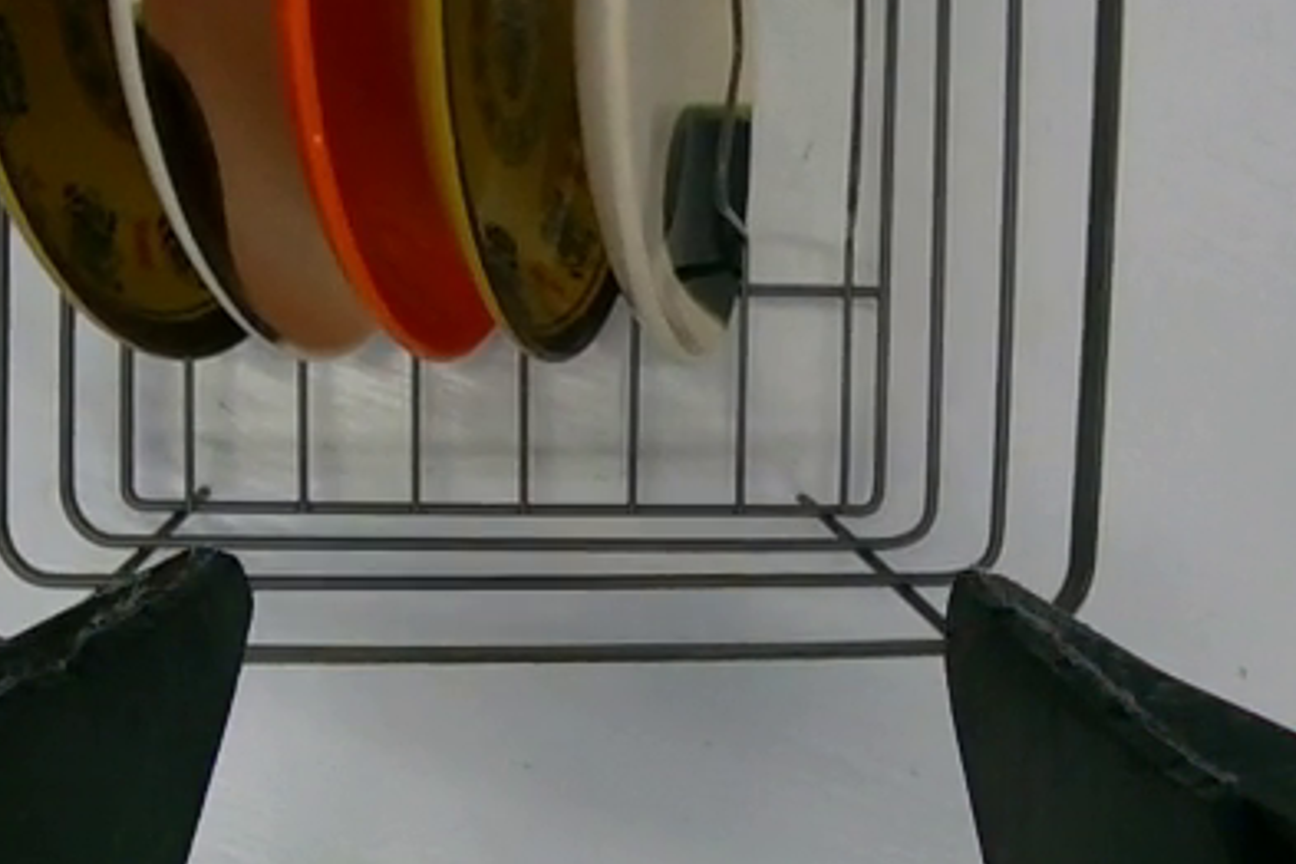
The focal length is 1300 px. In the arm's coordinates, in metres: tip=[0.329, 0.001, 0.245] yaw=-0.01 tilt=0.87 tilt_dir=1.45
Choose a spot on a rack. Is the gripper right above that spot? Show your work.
Rack: pixel (1004, 305)
Going straight down, the gripper lands at: (520, 490)
Error right in the image: about 0.145 m
Error up in the image: about 0.056 m
Image right, in the arm's axes = (cos(yaw), sin(yaw)) = (cos(-0.01), sin(-0.01)) = (1.000, -0.010)
Image up, in the arm's axes = (-sin(yaw), cos(yaw)) = (0.010, 1.000)
Move = error right * image right + error up * image up = 0.145 * (1.000, -0.010) + 0.056 * (0.010, 1.000) = (0.146, 0.055) m
Target = tip + move = (0.329, 0.001) + (0.146, 0.055) = (0.475, 0.056) m
Length of the move = sqrt(0.146^2 + 0.055^2) = 0.156 m
Lined up (within 0.02 m)? 0.156 >= 0.02, so no
